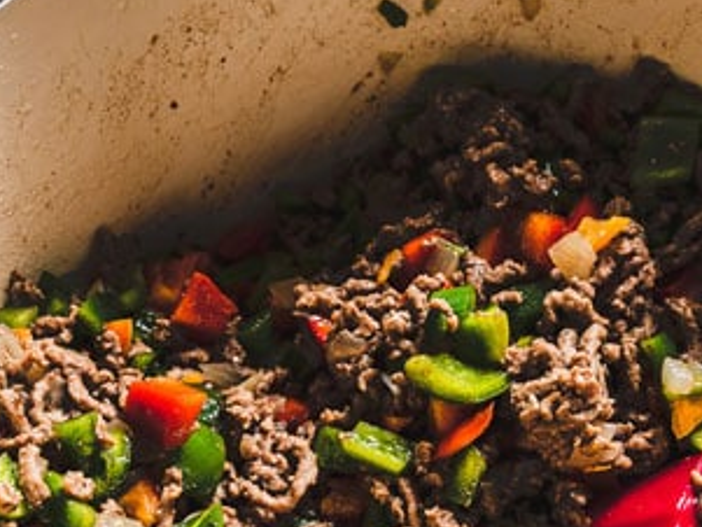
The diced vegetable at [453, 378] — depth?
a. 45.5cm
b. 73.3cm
a
